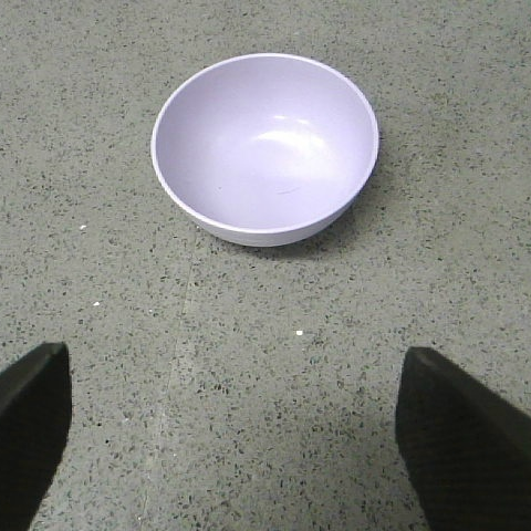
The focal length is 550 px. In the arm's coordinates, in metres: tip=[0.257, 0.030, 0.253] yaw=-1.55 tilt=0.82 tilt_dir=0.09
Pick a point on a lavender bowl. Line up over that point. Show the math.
Lavender bowl: pixel (264, 147)
Spot straight below the gripper: (258, 458)
Gap right in the image: about 0.007 m
Gap up in the image: about 0.198 m
Image right, in the arm's axes = (cos(yaw), sin(yaw)) = (cos(-1.55), sin(-1.55)) = (0.021, -1.000)
Image up, in the arm's axes = (-sin(yaw), cos(yaw)) = (1.000, 0.021)
Move = gap right * image right + gap up * image up = 0.007 * (0.021, -1.000) + 0.198 * (1.000, 0.021) = (0.198, -0.003) m
Goal = tip + move = (0.257, 0.030) + (0.198, -0.003) = (0.455, 0.027) m
Distance to move = sqrt(0.198^2 + (-0.003)^2) = 0.198 m
Already lined up (within 0.02 m)? 0.198 >= 0.02, so no
